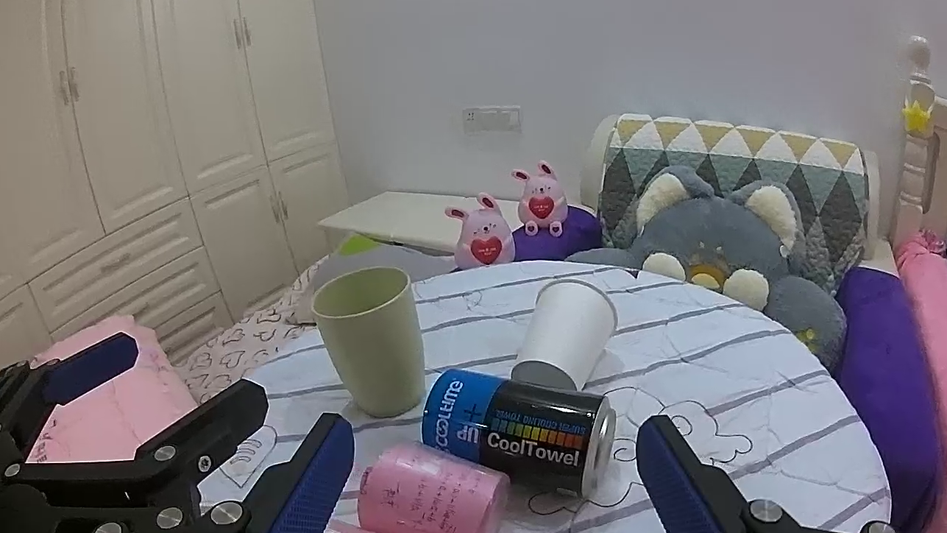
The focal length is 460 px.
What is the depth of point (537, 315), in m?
0.360
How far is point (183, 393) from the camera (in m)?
0.814
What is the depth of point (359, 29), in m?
1.578
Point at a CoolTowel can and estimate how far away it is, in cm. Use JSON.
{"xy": [547, 439], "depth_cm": 24.3}
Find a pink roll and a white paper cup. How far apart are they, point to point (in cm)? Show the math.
Pink roll: at (429, 499), depth: about 21.4 cm
White paper cup: at (572, 322), depth: about 33.8 cm
Gap across the image: about 12.5 cm
Depth gap = 33.8 - 21.4 = 12.4 cm
Distance = sqrt(gap across the image^2 + depth gap^2) = sqrt(12.5^2 + 12.4^2) = 17.6 cm
